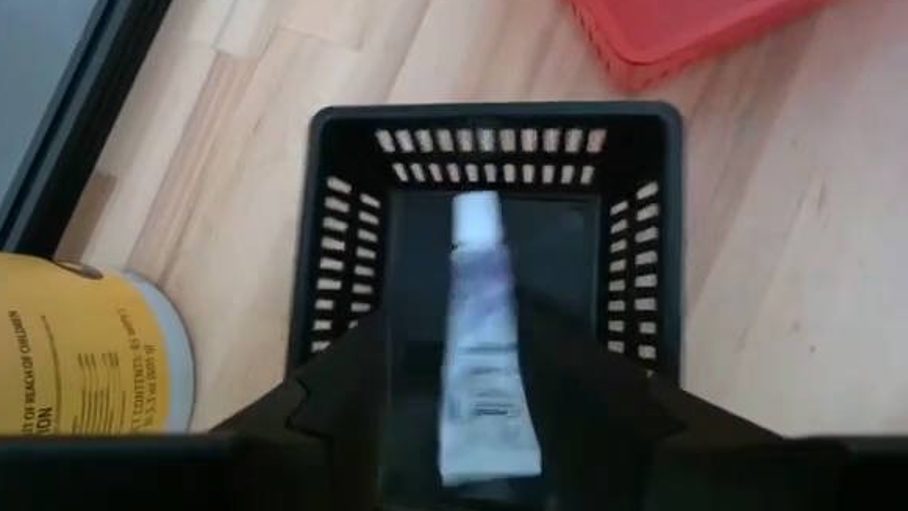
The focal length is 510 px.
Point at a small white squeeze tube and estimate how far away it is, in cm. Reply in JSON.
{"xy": [479, 341], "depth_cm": 17.9}
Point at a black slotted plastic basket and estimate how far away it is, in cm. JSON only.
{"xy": [489, 138], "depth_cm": 17.4}
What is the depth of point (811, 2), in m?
0.172
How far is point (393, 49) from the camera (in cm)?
22.2
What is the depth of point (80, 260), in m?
0.246
